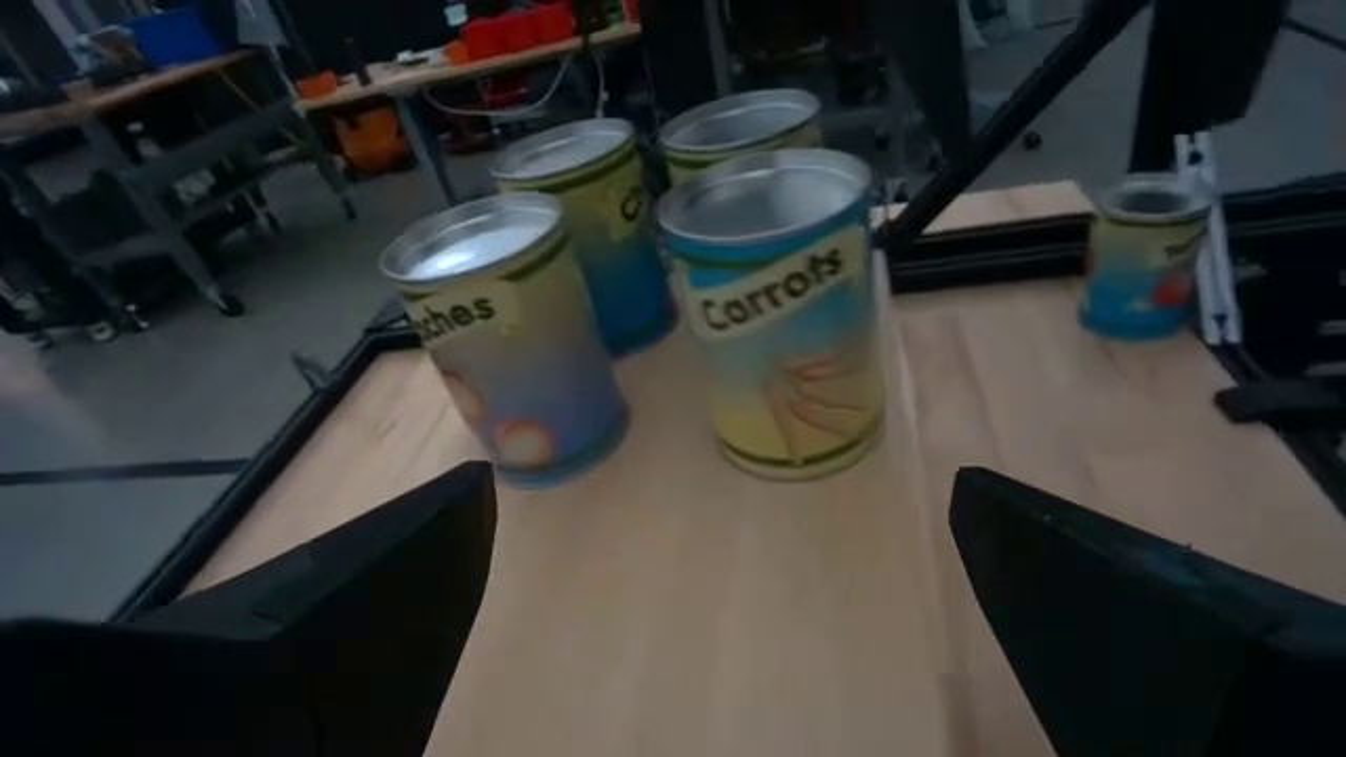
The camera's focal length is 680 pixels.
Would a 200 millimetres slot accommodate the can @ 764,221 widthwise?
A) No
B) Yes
B
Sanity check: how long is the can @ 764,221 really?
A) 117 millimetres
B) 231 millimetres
A
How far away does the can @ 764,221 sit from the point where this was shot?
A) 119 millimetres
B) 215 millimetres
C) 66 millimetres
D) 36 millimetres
B
